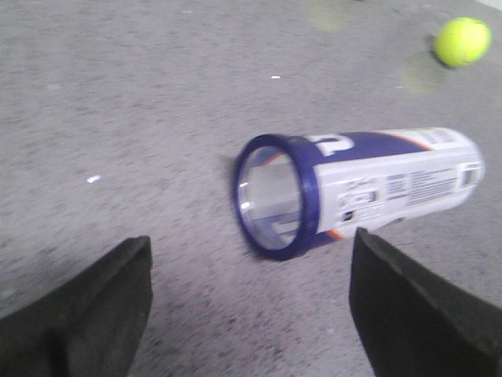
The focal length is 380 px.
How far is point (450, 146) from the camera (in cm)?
30.8
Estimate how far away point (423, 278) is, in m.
0.083
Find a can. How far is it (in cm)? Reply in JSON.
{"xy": [306, 190], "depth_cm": 20.8}
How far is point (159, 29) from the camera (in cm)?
31.8
